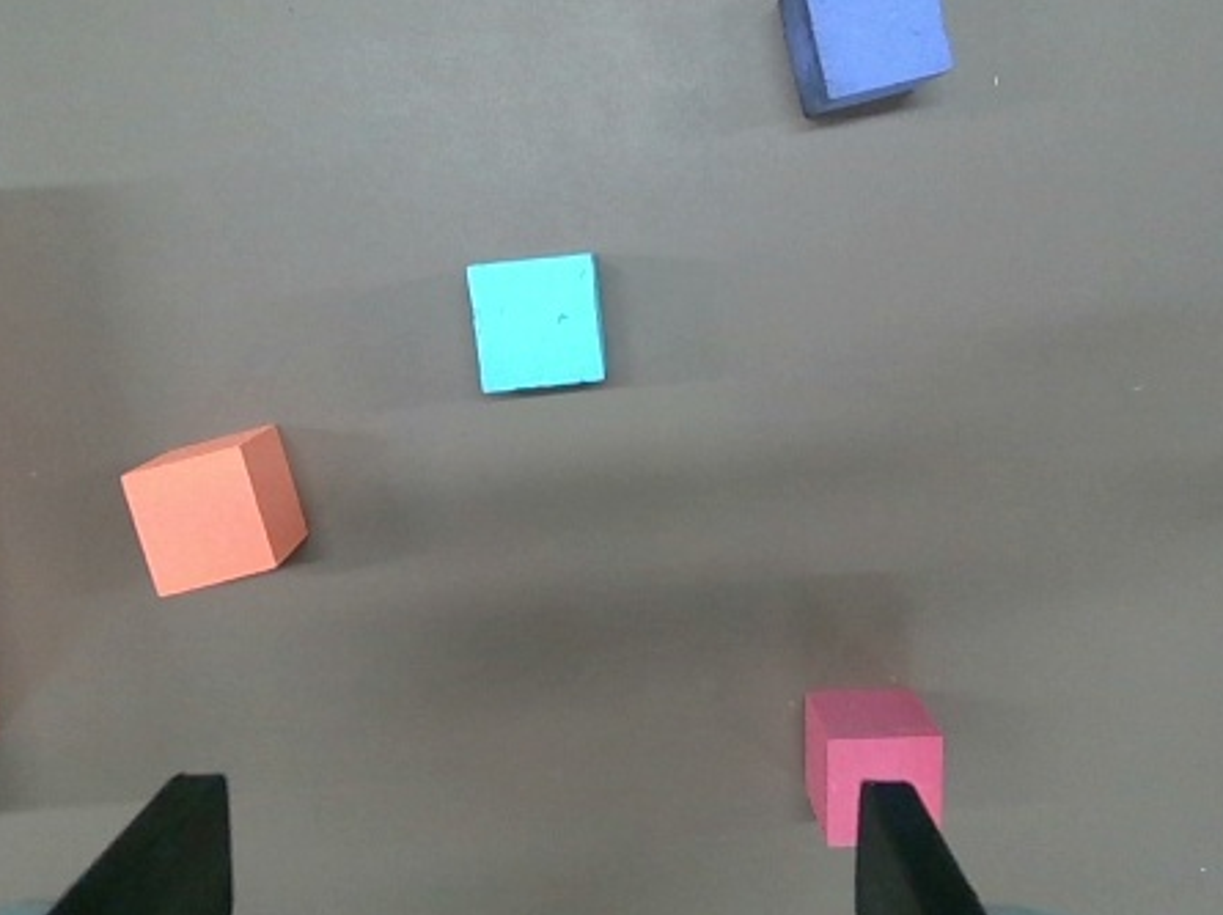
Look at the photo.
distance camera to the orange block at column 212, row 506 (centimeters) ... 50
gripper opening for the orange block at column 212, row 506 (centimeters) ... 8
